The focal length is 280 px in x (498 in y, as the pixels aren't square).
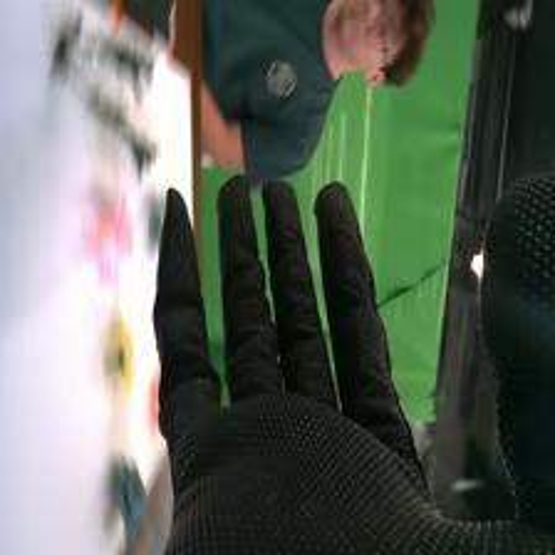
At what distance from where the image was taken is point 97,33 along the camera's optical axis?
23.0cm

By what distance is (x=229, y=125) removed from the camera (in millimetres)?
883

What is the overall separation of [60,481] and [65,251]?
95mm

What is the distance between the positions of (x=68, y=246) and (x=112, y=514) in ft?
0.496

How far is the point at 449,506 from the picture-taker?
2.599 meters

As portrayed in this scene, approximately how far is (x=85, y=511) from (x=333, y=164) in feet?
4.321

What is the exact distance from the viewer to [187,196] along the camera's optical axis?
0.441 m

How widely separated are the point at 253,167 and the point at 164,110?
58.0 centimetres

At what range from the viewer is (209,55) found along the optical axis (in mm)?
824

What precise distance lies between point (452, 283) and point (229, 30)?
8.219ft

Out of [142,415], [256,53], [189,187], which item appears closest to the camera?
[142,415]

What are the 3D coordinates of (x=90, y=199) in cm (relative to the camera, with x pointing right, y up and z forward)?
(-15.4, 3.5, 22.6)

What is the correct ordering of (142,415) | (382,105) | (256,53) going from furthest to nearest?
(382,105) > (256,53) > (142,415)

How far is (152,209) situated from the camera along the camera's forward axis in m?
0.329

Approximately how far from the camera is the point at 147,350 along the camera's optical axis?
0.325 meters

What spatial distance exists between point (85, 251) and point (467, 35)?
1665 millimetres

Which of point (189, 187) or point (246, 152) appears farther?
point (246, 152)

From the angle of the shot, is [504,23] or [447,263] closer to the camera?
[447,263]

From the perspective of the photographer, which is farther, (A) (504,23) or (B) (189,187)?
(A) (504,23)

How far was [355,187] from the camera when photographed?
1.410m

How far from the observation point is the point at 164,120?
13.99 inches

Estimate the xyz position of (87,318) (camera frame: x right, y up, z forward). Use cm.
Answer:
(-15.6, -2.0, 22.5)

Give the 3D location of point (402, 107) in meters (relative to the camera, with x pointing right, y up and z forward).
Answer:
(0.608, 0.469, 1.383)
